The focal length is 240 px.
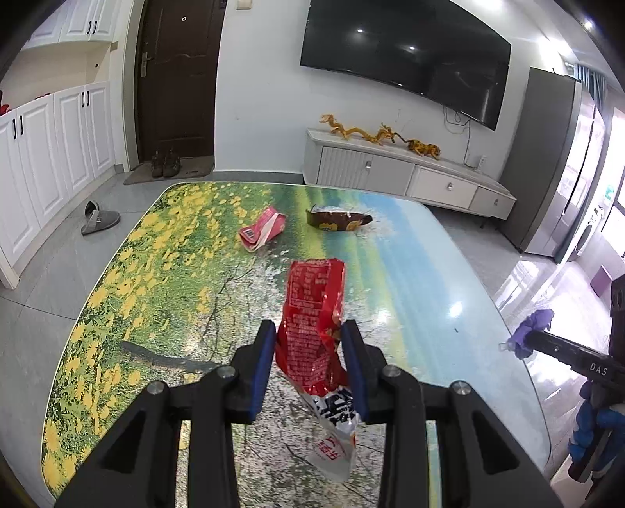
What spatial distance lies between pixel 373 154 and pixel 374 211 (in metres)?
0.941

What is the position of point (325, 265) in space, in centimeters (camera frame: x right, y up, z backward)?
(0.9, -0.1, -12.8)

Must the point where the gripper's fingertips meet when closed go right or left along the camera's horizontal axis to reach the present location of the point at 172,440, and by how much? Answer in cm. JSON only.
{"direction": "left", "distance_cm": 4.4}

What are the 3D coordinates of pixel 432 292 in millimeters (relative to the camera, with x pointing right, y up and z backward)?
(171, -40, -301)

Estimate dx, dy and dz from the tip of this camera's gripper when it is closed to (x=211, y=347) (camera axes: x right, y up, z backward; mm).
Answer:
(-93, -45, -73)

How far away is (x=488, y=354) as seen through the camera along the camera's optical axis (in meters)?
0.227

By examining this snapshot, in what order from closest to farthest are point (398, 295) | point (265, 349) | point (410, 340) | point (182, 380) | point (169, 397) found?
point (169, 397) < point (265, 349) < point (182, 380) < point (410, 340) < point (398, 295)

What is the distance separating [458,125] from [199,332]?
201.6 centimetres

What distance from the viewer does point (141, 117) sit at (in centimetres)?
151.5

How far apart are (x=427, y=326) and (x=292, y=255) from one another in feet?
0.640

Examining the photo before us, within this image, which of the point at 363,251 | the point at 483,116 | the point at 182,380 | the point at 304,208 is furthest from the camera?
the point at 483,116

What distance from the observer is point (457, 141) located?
1.429 metres

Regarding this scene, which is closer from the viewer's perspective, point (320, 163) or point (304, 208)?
point (304, 208)

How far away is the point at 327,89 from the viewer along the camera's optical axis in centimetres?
117.5

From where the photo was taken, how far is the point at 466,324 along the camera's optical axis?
0.862 ft

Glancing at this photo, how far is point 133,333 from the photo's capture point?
19.4 cm

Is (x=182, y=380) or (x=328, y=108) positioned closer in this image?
(x=182, y=380)

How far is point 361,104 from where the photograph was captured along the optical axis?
1.252 meters

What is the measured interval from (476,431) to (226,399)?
0.081 m

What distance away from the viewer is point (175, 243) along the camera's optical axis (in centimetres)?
30.8

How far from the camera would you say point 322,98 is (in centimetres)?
121.4

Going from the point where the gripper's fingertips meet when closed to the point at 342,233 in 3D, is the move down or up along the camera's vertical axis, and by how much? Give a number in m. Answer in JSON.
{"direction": "up", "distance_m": 0.083}

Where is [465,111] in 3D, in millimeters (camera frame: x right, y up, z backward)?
(1133, 1105, -1206)

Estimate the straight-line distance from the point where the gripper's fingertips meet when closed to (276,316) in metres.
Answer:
0.120

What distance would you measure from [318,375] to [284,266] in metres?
0.202

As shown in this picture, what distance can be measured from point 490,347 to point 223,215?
449mm
